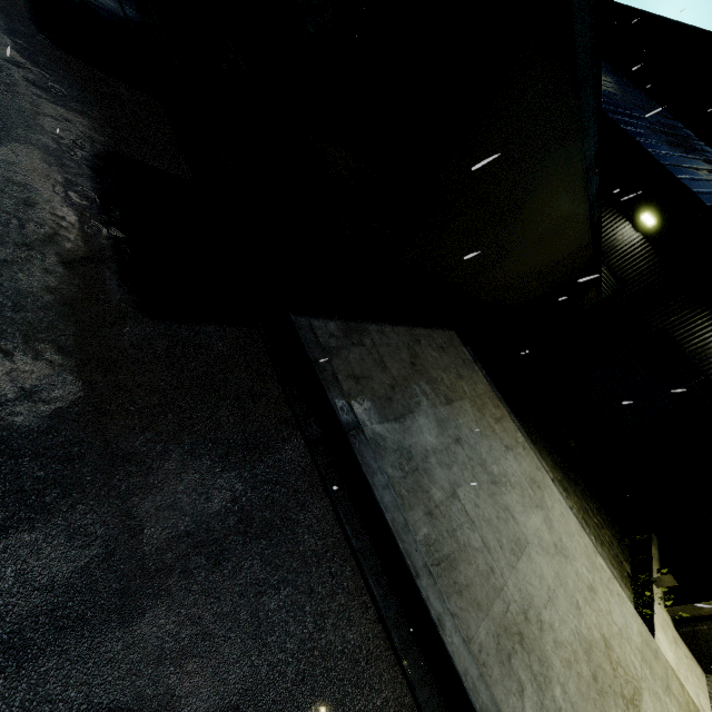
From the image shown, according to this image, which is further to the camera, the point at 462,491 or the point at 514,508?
the point at 514,508

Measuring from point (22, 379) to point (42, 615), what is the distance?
5.29ft

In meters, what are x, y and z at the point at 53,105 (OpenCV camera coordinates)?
(-3.84, -3.19, 4.53)

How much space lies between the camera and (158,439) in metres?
3.08

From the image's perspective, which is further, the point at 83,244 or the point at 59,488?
the point at 83,244

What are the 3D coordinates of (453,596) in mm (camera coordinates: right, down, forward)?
(1076, 2663, 3936)

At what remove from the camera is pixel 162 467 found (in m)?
2.97

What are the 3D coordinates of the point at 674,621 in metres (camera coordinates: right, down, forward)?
(7.45, 6.20, 8.32)

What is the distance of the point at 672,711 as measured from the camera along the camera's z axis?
5.62 m

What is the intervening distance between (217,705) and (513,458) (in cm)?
615

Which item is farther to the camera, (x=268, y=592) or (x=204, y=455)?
(x=204, y=455)

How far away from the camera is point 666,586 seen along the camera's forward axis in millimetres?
9438

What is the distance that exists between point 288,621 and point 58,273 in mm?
3729

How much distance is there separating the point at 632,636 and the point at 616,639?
725 mm

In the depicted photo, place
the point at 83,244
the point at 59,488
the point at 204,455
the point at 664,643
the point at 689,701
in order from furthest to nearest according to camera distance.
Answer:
the point at 664,643 → the point at 689,701 → the point at 83,244 → the point at 204,455 → the point at 59,488

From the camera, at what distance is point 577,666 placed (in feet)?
15.4

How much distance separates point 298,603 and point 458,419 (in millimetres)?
4197

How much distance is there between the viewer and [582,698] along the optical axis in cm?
440

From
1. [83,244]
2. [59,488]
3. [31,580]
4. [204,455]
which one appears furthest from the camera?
[83,244]

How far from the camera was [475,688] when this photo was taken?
3430 millimetres

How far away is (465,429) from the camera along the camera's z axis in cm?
637

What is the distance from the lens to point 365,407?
481 centimetres

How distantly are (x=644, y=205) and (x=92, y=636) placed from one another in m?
18.1
